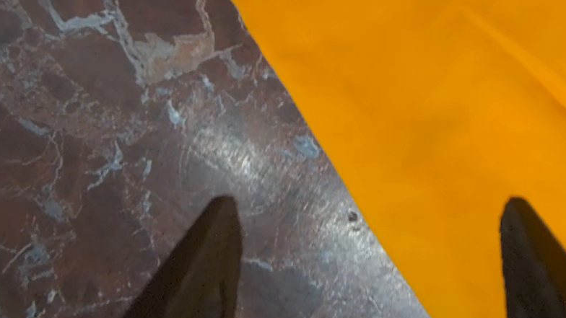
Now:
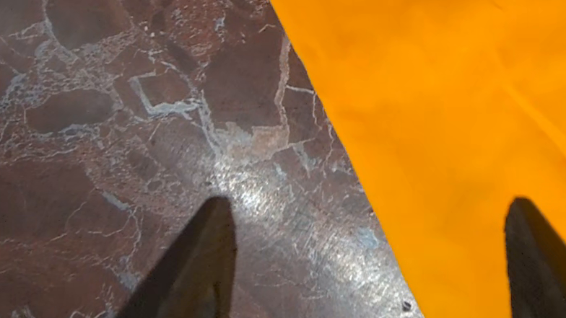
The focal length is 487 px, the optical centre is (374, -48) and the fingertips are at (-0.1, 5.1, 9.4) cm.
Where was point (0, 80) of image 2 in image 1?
out of view
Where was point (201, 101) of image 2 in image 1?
[116, 12]
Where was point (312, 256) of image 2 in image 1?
[248, 171]
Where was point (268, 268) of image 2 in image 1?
[201, 186]
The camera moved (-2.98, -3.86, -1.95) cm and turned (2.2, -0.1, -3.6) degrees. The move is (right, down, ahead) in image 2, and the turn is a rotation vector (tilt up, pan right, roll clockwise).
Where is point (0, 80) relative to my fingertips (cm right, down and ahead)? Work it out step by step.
Match in image 1: out of view, so can't triangulate
Estimated depth ≈ 22.3 cm
Right of the camera ≈ -17.2 cm
Down from the camera ≈ 5.5 cm
From the fingertips = (right, down, depth) − fingertips = (-17.2, 5.5, 22.3) − (-0.1, 5.1, 9.4) = (-17.1, 0.4, 12.9) cm
Would the fingertips close on that exact spot? no
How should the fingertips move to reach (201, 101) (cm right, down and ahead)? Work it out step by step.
Match in image 1: (116, 12)
Lens distortion: small
Without the rotation = (116, 12) rotated by (-2.2, 0.1, 3.6) degrees = (112, 15)
Disparity in x = 112 − 201 = -89 px
Pixels from centre = 112 − 374 = -262 px
Depth = (focal length × move right − pixels from centre × move ahead) / disparity = (487 × (-2.98) − (-262) × (-1.95)) / (-89) = (-1451.26 − 510.9) / (-89) = -1962.16 / (-89) = 22.0 cm
Right of the camera ≈ -7.8 cm
Down from the camera ≈ 6.3 cm
From the fingertips = (right, down, depth) − fingertips = (-7.8, 6.3, 22.0) − (-0.1, 5.1, 9.4) = (-7.7, 1.2, 12.6) cm
Would the fingertips close on that exact spot? no
